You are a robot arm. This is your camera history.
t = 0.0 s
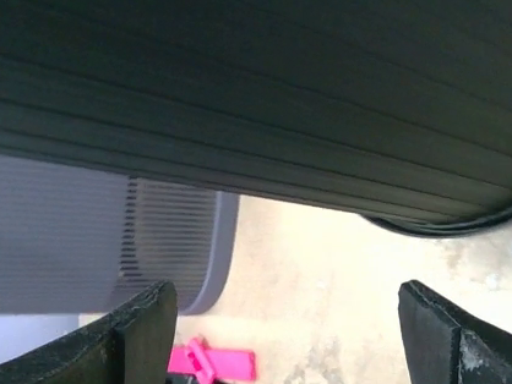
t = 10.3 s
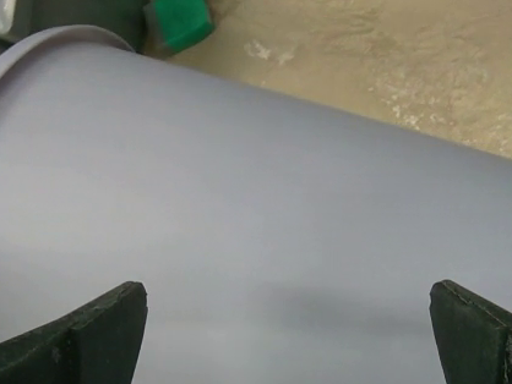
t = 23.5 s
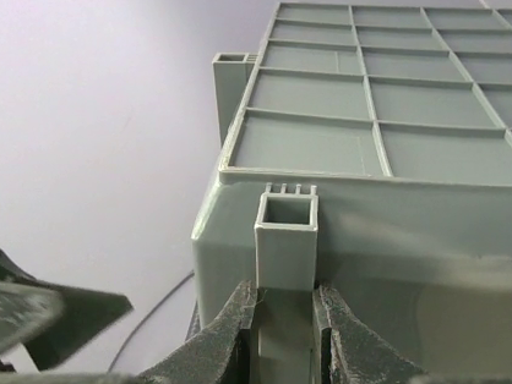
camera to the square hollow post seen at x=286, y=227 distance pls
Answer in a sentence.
The depth at the square hollow post seen at x=286, y=227 is 12.5 centimetres.

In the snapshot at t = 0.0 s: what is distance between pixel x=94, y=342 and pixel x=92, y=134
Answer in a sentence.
The actual distance between pixel x=94, y=342 and pixel x=92, y=134 is close to 6.9 centimetres.

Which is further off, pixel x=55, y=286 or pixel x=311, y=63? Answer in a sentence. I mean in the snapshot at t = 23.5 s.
Out of pixel x=55, y=286 and pixel x=311, y=63, the one further from the camera is pixel x=55, y=286.

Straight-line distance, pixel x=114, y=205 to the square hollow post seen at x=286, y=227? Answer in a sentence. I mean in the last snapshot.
A straight line from pixel x=114, y=205 to the square hollow post seen at x=286, y=227 would be 51.4 centimetres long.

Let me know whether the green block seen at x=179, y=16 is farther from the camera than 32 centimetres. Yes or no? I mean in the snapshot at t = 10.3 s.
Yes

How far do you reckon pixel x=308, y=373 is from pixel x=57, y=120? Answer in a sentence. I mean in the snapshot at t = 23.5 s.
Pixel x=308, y=373 and pixel x=57, y=120 sit about 51.9 centimetres from each other.

